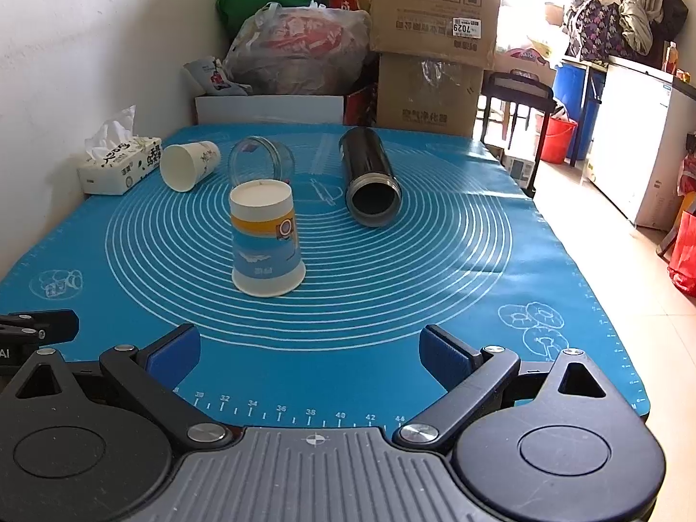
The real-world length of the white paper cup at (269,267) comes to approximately 0.102 m.
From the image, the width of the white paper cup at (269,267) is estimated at 0.055 m.
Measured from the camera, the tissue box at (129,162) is 0.492 m away.
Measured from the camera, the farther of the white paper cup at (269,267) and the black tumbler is the black tumbler.
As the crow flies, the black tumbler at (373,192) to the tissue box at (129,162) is 0.369 m.
